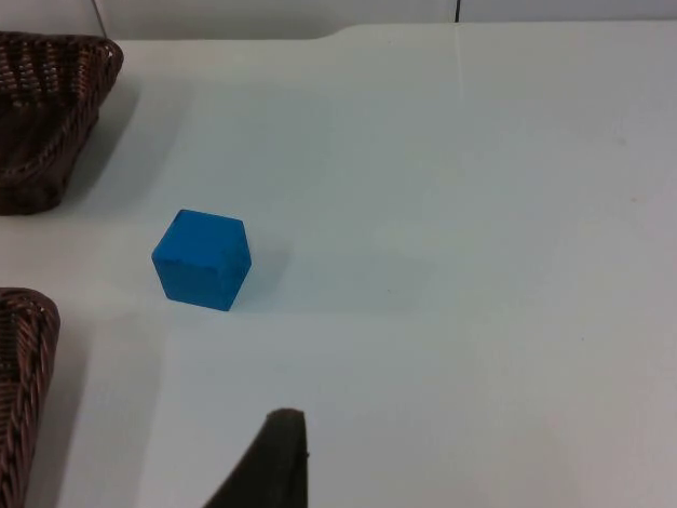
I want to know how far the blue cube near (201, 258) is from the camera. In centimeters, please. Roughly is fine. 45
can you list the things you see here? a blue cube, two dark brown woven baskets, a white table and part of a black gripper.
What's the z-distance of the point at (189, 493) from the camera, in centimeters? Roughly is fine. 39
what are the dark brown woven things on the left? wicker-style baskets
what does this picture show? a blue cube sits on a white tabletop near two brown woven baskets, with a black gripper tip poking in at the bottom.
